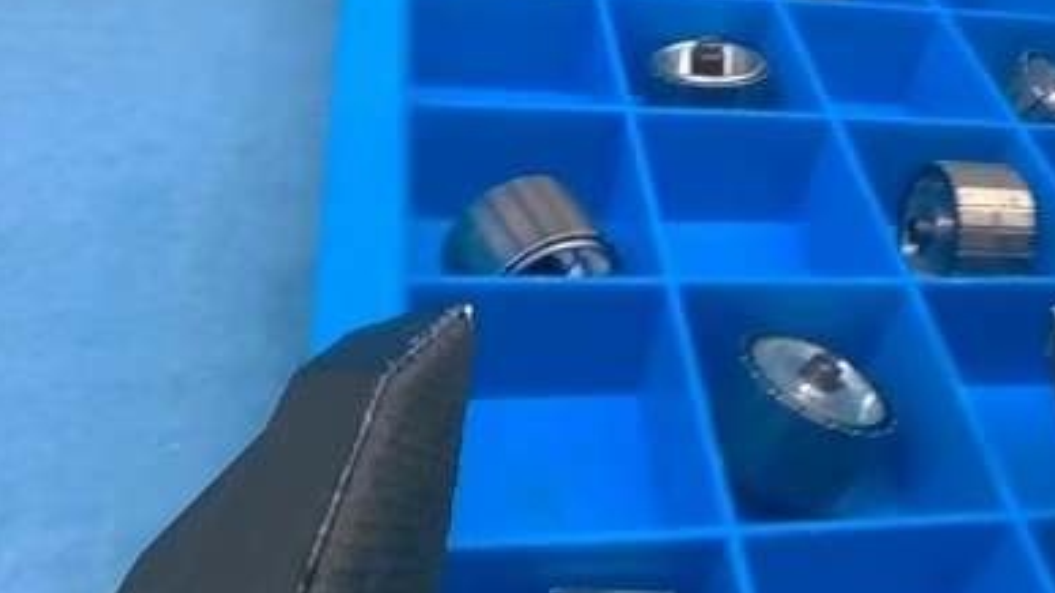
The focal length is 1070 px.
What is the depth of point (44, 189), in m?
0.247
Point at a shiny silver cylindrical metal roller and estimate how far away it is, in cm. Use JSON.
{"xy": [523, 227], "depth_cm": 22.4}
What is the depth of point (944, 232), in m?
0.260
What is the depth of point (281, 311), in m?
0.231
